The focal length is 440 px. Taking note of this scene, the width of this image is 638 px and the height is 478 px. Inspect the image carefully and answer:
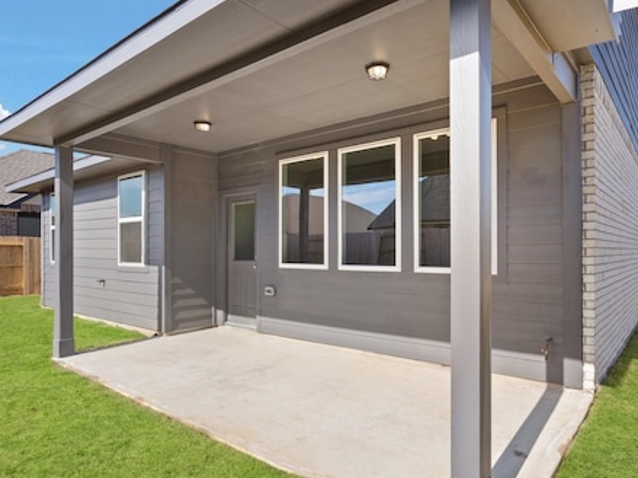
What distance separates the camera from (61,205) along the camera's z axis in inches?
207

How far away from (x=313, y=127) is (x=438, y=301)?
266 centimetres

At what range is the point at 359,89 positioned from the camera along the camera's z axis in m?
4.19

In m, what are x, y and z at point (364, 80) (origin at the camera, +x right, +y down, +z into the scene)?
(0.41, -1.44, 3.97)

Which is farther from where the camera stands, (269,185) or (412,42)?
(269,185)

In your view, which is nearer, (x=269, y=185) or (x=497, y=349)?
(x=497, y=349)

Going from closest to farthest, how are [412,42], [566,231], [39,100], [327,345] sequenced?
[412,42], [566,231], [39,100], [327,345]

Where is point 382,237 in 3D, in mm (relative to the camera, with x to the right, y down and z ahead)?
(747, -18, 5062)

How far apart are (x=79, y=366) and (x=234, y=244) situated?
2.81 metres

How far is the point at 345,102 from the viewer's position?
4.59 meters

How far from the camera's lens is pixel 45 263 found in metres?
10.1

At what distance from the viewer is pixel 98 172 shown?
772cm

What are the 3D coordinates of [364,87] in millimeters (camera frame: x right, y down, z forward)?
(433, -1439, 4152)

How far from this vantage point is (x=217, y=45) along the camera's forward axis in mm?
3001

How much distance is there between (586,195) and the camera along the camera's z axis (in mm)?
3719

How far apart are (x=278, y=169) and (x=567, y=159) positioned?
11.9 ft

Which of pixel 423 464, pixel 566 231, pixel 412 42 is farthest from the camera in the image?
pixel 566 231

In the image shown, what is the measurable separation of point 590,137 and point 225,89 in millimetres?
3322

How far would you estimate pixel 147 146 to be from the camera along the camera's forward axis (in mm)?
6193

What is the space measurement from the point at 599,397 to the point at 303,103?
3.85 m

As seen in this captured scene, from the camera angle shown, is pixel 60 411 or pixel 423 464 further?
pixel 60 411

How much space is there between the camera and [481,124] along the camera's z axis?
1923 millimetres

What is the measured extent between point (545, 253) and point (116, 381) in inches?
163
